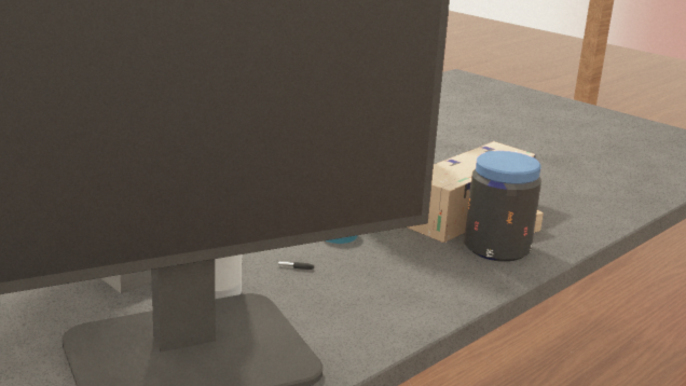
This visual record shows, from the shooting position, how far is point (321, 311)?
947mm

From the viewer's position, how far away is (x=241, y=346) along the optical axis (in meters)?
0.856

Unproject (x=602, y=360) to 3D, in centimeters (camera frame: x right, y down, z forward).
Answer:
(65.1, 42.2, 228.5)

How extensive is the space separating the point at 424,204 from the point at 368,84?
15.0cm

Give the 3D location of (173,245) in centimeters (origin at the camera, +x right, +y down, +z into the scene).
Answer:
(-15.2, 4.7, 79.1)

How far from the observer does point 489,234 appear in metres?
1.063

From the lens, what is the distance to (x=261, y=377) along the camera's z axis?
31.92 inches

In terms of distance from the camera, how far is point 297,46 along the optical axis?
0.774 meters

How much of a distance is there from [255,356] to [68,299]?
234mm

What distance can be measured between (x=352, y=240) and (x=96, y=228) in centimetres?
41.8

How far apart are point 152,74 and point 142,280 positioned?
12.59 inches

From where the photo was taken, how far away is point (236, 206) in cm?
80.6

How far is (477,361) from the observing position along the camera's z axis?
2246mm

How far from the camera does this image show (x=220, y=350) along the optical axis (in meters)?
0.847

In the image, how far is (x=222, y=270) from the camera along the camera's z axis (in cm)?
93.4

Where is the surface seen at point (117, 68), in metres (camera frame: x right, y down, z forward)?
(-0.181, -0.100, 0.709)
